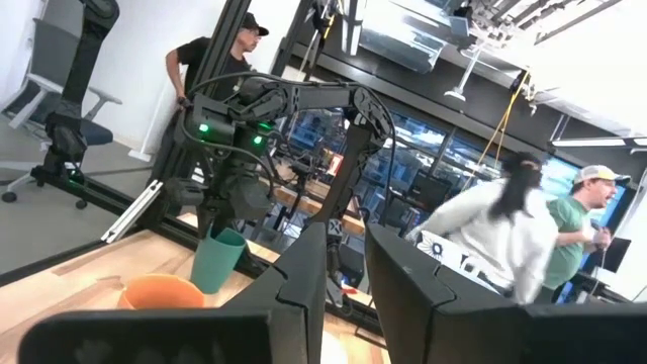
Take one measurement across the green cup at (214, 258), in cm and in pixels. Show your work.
Real span: about 6.7 cm
Edges: (198, 250), (232, 268)
Span in pixels = sqrt((232 - 198)^2 + (268 - 250)^2) = 38 px
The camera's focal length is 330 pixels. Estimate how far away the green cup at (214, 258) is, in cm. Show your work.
Depth = focal length * real span / span in pixels = 330 * 6.7 / 38 = 58.2 cm
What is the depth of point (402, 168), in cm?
442.9
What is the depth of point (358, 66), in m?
4.376
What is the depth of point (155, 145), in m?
3.688
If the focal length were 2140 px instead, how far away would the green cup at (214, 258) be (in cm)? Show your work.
Depth = focal length * real span / span in pixels = 2140 * 6.7 / 38 = 377.3 cm
